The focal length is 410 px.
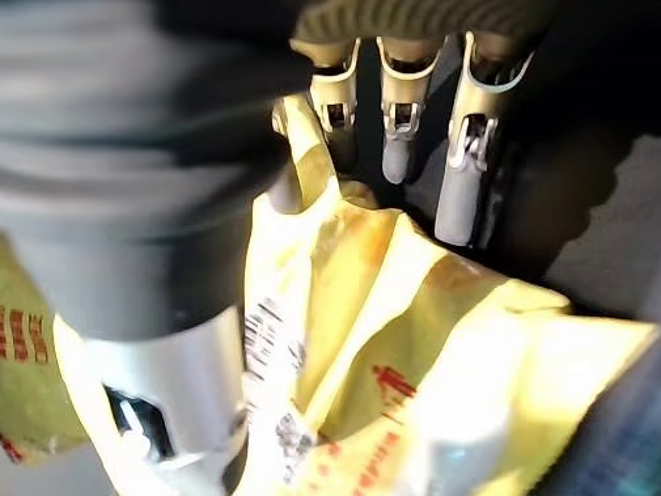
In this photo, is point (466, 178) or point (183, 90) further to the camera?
point (466, 178)

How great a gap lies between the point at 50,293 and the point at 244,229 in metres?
0.031

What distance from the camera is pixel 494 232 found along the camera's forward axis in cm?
16.7

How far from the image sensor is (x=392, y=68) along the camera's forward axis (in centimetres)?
13.1

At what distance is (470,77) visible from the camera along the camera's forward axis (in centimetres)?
11.5

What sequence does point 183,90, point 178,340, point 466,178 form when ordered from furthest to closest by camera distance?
point 466,178, point 178,340, point 183,90

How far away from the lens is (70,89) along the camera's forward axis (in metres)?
0.046

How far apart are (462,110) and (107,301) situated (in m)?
0.107

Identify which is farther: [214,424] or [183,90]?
[214,424]

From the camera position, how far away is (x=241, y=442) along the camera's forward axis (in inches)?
3.45

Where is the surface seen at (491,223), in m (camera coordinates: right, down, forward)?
(0.066, -0.010, 0.168)

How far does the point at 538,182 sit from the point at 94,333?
0.499 ft

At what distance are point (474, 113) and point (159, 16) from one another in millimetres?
99

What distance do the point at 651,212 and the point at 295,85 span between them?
0.132m

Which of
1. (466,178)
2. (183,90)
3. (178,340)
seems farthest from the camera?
(466,178)

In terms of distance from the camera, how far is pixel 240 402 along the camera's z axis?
0.275 ft

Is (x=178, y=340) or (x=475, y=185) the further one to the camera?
(x=475, y=185)

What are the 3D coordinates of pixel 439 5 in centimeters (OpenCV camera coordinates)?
(1.9, -4.3, 7.5)

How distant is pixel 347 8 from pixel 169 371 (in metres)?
0.068

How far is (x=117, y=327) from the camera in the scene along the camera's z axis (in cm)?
6.6

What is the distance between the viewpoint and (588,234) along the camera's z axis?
0.145m

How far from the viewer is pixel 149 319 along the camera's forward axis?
6.6cm

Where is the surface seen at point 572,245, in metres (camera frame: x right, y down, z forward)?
(0.087, -0.001, 0.148)
